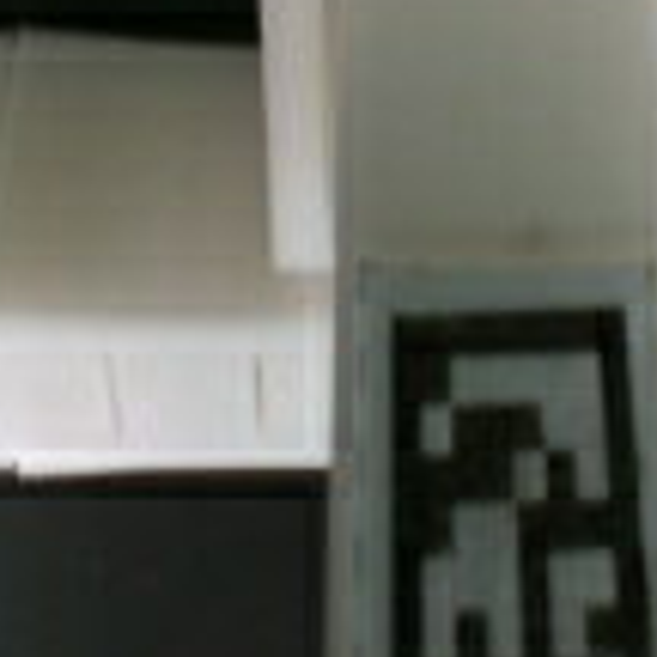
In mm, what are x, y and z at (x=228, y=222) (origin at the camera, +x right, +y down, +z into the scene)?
(-14, -8, 135)

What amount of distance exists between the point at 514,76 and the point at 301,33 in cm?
3.2

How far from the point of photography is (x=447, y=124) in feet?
0.271

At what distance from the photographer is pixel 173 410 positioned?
137mm

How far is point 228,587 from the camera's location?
22.3cm

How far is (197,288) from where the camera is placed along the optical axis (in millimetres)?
131

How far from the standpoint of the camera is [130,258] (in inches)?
5.22

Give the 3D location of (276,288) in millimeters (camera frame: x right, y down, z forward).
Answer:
(-7, -3, 131)

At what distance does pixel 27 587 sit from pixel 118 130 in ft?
0.334

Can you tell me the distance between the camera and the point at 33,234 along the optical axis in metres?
0.134

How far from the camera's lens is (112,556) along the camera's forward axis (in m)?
0.216

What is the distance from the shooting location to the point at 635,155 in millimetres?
80

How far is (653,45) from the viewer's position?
83mm

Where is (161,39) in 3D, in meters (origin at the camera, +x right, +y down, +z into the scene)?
(-0.024, -0.024, 0.145)

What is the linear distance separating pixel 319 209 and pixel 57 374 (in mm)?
38

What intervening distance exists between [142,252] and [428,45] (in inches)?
2.31
